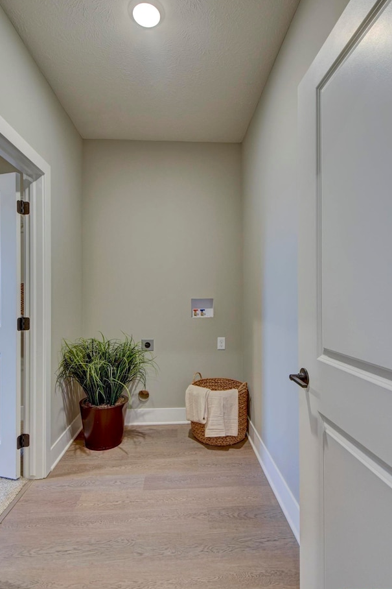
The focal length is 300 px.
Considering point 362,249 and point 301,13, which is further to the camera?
point 301,13

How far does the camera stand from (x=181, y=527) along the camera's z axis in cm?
148

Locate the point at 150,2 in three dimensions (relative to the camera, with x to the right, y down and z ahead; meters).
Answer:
(-0.21, -1.36, 1.39)

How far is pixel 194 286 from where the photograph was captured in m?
2.73

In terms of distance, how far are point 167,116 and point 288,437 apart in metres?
2.36

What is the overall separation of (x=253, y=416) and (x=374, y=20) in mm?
2278

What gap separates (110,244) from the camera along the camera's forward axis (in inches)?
105

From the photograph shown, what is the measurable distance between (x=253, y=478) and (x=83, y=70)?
2.74 meters

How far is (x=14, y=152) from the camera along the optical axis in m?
1.58

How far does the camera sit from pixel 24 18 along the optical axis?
149cm

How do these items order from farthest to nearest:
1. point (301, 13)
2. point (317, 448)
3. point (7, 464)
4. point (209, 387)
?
point (209, 387) > point (7, 464) > point (301, 13) > point (317, 448)

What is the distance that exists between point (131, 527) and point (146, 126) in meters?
2.72

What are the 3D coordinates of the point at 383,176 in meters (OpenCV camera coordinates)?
(0.42, -0.27, 0.68)

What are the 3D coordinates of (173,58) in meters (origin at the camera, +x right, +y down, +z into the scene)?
(-0.13, -1.38, 1.73)

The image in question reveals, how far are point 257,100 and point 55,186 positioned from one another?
1.55 metres

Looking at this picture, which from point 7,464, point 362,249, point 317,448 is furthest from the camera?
point 7,464

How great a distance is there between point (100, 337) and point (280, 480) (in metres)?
1.78

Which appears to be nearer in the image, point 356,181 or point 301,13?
point 356,181

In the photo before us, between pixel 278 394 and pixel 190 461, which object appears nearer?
pixel 278 394

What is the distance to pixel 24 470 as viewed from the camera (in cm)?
187

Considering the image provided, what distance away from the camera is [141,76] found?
1.87 meters

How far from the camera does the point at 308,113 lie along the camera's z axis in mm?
1049

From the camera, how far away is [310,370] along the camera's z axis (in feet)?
3.38
